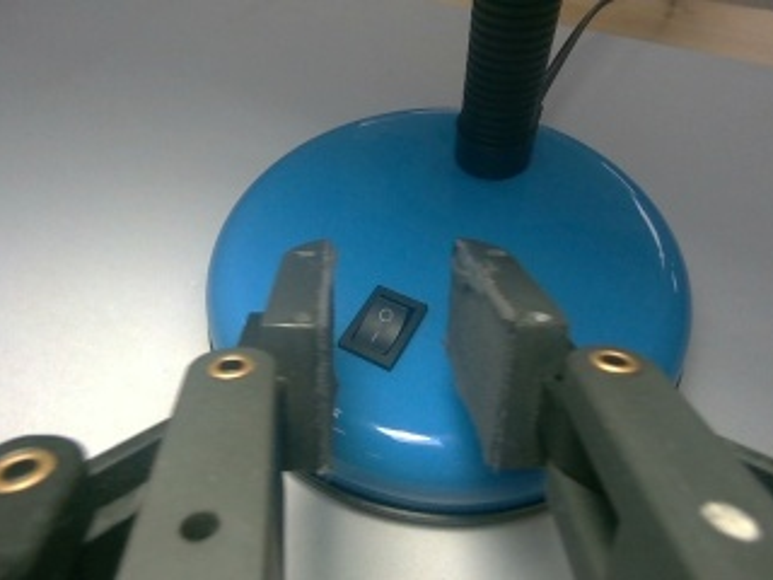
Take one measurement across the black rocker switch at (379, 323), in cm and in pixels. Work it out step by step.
Real size ≈ 1.4 cm
Edge pixels: (360, 312), (408, 340)
Size in the image = √((408 - 360)² + (340 - 312)²) = 56 px
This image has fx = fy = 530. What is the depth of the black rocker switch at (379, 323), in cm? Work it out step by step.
Depth = focal length × real size / size in the image = 530 × 1.4 / 56 = 13.2 cm
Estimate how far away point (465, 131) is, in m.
0.161
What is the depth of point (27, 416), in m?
0.153
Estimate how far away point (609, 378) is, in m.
0.068
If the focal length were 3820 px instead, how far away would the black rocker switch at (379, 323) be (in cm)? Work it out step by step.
Depth = focal length × real size / size in the image = 3820 × 1.4 / 56 = 95.5 cm
